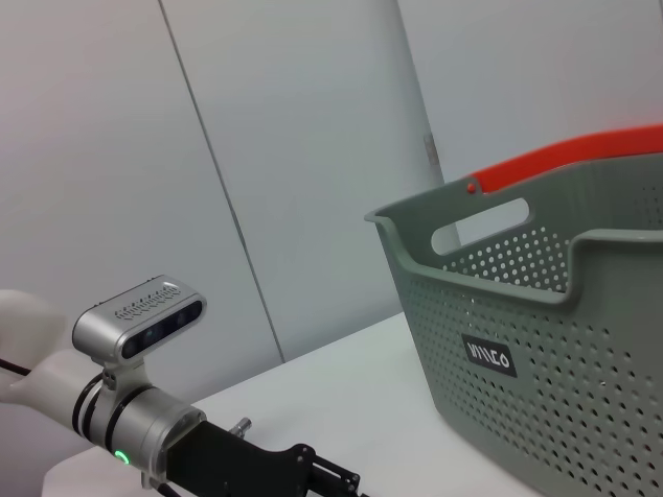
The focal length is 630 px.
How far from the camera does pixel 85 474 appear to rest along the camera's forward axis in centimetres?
70.9

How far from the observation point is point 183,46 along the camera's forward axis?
808 mm

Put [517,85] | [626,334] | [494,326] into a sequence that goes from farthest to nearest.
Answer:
[517,85] > [494,326] > [626,334]

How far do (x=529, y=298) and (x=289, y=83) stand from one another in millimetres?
596

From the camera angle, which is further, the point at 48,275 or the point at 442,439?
the point at 48,275

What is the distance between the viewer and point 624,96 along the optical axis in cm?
59.2

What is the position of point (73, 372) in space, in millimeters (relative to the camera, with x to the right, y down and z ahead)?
(-197, 95, 491)

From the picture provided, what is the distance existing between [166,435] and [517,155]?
51.9cm

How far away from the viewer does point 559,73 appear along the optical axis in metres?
0.657

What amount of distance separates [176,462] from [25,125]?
49.1cm

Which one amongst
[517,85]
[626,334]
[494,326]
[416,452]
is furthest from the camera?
[517,85]

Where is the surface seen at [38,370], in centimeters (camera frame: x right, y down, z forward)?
(-22.6, 9.4, 49.6)

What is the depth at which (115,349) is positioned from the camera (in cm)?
43.9

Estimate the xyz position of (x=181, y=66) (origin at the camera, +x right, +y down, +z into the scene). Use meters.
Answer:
(-0.190, -0.231, 0.810)

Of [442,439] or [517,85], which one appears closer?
[442,439]

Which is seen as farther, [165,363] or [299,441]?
[165,363]

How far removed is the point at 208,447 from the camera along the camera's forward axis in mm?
463

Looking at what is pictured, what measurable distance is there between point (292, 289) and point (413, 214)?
0.357 m

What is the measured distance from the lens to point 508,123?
756 millimetres

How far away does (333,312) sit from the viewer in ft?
3.038

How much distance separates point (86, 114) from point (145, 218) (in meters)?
0.144

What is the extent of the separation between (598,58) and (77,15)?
58.5 centimetres

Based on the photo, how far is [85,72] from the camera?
2.542ft
